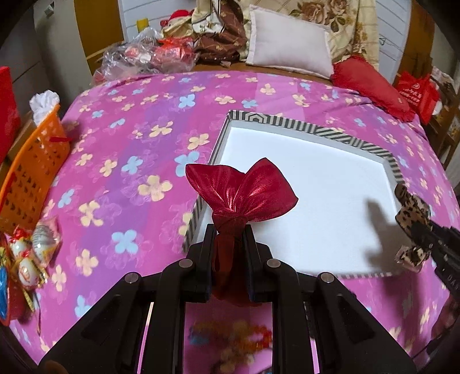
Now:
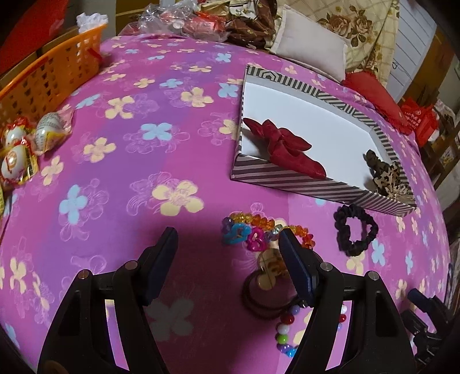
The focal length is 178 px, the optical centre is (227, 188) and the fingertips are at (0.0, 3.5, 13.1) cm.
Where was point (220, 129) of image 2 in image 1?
[179, 230]
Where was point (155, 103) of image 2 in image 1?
[117, 205]
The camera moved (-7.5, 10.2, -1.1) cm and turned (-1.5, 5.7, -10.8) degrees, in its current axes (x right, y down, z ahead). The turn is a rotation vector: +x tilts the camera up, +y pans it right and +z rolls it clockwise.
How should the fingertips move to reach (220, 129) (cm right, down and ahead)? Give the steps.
Match in image 1: (179, 230)
Lens distortion: small
Without the rotation = (179, 230) rotated by (1.5, -5.7, 10.8) degrees = (153, 215)
Parallax in y = 215 - 129 = 86 px
Pixels from centre = 215 - 188 = 27 px
Depth = (focal length * move down - pixels from centre * move ahead) / parallax = (178 * 10.2 - 27 * (-1.1)) / 86 = (1815.6 - (-29.7)) / 86 = 1845.3 / 86 = 21.5 cm
Right of the camera ~ -0.9 cm
Down from the camera ~ -7.4 cm
Offset = (right, down, depth) - fingertips = (-0.9, -7.4, 21.5) - (0.0, 3.5, 13.1) = (-0.9, -10.9, 8.4) cm
Between the fingers? no
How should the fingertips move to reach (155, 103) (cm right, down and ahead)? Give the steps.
Match in image 1: (117, 205)
Lens distortion: too large to triangulate
Depth ~ 20.5 cm
Right of the camera ~ -9.7 cm
Down from the camera ~ -11.4 cm
Offset = (right, down, depth) - fingertips = (-9.7, -11.4, 20.5) - (0.0, 3.5, 13.1) = (-9.7, -14.9, 7.4) cm
Between the fingers? no
